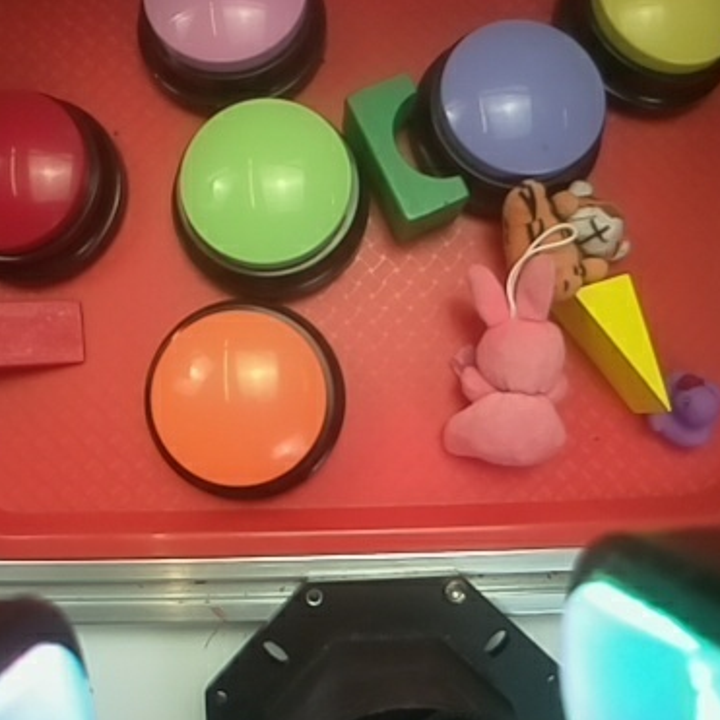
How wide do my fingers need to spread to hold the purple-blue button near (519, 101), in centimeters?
7.5 centimeters
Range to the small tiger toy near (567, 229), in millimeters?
263 millimeters
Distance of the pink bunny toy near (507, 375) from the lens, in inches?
10.2 inches
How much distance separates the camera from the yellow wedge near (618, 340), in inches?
10.4 inches
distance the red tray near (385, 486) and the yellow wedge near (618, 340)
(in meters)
0.117 meters
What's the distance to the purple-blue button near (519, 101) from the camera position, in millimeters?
261 millimeters
